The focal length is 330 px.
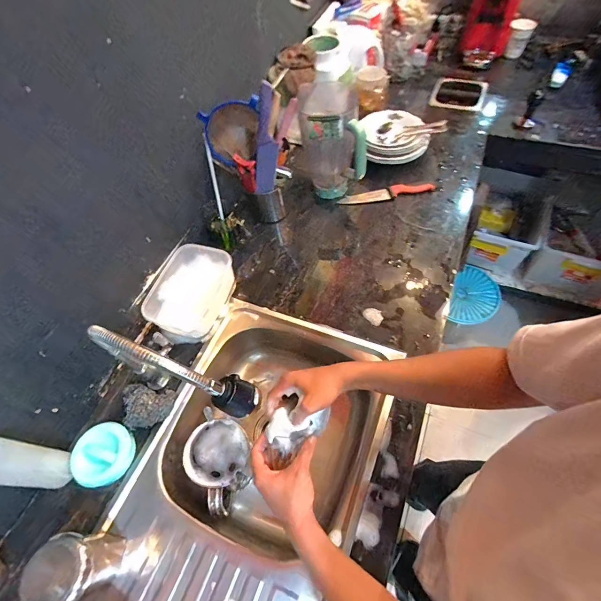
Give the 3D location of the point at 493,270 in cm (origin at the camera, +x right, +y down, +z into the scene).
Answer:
(87.8, -13.6, 151.5)

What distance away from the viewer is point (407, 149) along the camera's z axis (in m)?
0.916

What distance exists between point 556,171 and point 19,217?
180.0 cm

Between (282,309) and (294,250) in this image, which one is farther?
(294,250)

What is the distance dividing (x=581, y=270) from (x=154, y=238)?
1.525 metres

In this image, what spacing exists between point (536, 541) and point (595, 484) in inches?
2.96

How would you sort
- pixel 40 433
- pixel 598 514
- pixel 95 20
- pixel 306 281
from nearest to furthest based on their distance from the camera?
pixel 598 514
pixel 95 20
pixel 40 433
pixel 306 281

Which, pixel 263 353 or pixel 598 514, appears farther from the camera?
pixel 263 353

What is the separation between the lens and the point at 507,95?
1206 millimetres

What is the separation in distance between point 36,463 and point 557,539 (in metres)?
0.703

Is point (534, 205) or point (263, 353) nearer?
point (263, 353)

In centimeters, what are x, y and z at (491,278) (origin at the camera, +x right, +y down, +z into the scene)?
(85.3, -9.7, 148.3)

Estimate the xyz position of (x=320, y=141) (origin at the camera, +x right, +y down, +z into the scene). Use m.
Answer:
(0.047, -0.362, 0.758)

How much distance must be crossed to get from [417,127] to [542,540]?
945 mm

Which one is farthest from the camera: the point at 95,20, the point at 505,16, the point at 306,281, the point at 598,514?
the point at 505,16

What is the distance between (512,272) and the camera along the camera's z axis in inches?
59.04

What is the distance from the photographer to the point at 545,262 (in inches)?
52.54

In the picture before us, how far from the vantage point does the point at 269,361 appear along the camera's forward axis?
79.1 cm

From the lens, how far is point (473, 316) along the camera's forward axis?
1347 mm

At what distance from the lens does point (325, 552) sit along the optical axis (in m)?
0.399

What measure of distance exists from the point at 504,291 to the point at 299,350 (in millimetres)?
1211

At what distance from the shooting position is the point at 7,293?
47.9cm

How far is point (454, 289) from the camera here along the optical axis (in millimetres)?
1413
